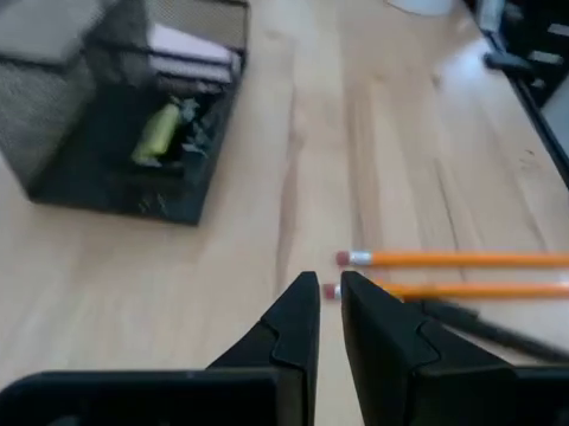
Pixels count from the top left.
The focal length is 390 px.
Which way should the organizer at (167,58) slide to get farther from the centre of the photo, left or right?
left
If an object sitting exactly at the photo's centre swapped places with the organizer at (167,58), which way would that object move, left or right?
left
